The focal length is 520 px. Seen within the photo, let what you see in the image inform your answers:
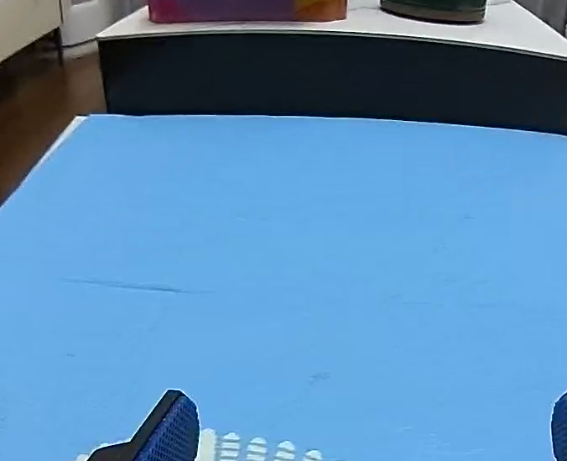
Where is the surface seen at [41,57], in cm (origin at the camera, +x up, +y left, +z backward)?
(76.2, 110.3, -203.8)

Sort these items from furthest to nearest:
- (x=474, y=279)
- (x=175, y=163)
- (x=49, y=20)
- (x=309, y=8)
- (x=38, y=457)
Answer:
(x=49, y=20), (x=309, y=8), (x=175, y=163), (x=474, y=279), (x=38, y=457)

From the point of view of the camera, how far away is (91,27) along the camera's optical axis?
6.414 ft

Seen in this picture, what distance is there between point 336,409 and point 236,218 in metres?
0.197

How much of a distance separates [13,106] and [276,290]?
5.550 feet

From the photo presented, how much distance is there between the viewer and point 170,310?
0.341 m

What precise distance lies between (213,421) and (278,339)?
2.79 inches

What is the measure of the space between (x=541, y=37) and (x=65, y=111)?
1442 mm

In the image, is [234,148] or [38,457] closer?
[38,457]

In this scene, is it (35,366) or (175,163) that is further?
(175,163)

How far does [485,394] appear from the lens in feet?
0.895

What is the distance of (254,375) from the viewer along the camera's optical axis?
0.966ft

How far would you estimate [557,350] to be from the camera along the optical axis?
294 millimetres

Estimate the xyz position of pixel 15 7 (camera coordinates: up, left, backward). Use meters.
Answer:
(0.750, 0.942, -1.474)

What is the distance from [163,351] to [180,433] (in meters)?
0.215

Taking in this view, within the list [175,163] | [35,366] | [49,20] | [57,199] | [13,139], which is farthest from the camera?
[49,20]

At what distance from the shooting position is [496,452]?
23.9 cm

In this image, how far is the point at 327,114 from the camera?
0.593m

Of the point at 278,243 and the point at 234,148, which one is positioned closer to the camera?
the point at 278,243

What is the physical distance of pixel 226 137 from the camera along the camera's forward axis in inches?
21.48

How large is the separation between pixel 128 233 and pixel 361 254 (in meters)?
0.188

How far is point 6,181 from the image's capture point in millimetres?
1224

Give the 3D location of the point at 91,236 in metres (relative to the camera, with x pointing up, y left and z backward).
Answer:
(-0.003, 0.160, -0.410)
